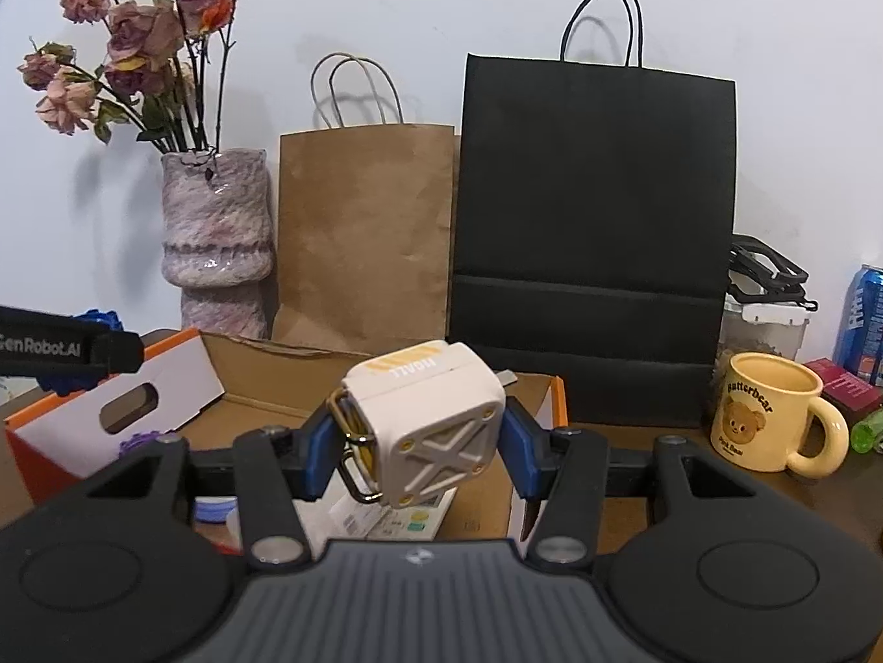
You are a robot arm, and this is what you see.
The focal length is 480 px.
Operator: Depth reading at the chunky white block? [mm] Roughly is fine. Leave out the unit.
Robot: 117
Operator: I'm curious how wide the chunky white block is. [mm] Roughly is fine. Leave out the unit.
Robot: 45
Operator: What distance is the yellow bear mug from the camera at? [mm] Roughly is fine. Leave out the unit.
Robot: 308
